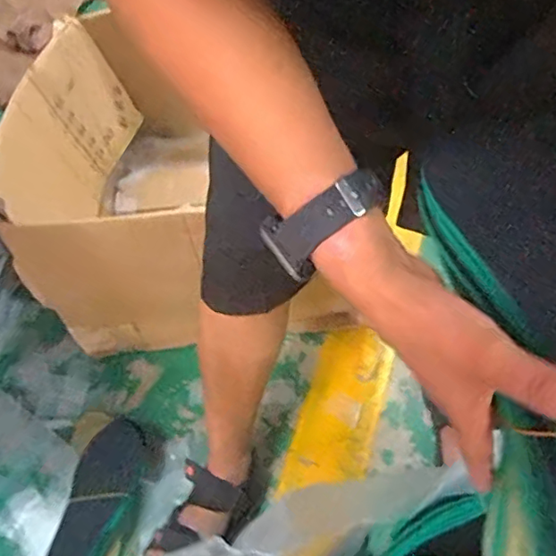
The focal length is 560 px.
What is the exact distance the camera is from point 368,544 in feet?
2.004

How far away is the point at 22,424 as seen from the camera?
0.949 metres

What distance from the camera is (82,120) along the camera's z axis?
117.5 centimetres

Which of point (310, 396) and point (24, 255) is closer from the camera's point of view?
point (24, 255)

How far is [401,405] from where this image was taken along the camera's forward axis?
2.959 ft

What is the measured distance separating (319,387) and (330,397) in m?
0.024

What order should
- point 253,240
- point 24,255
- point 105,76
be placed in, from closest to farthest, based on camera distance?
point 253,240 < point 24,255 < point 105,76

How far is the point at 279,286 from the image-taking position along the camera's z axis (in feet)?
1.967

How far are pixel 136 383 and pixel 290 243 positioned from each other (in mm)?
763

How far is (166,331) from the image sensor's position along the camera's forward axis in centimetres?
98.9

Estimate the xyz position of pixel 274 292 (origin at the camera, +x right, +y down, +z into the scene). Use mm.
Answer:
(-3, 16, 603)

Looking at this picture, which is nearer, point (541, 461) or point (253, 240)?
point (541, 461)

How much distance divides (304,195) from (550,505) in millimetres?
209

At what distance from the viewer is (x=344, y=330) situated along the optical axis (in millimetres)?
988

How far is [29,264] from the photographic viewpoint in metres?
0.835

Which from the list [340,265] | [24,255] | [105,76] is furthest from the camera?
[105,76]

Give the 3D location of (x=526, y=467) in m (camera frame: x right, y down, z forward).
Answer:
(0.135, 0.103, 0.297)

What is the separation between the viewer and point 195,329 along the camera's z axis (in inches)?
38.88

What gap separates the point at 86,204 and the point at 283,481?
27.41 inches

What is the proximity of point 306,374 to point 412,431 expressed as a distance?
0.200m

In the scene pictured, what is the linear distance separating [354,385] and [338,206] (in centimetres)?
70.1

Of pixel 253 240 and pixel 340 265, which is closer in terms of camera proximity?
pixel 340 265

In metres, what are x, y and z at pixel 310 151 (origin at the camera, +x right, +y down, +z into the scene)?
(0.017, -0.066, 0.292)
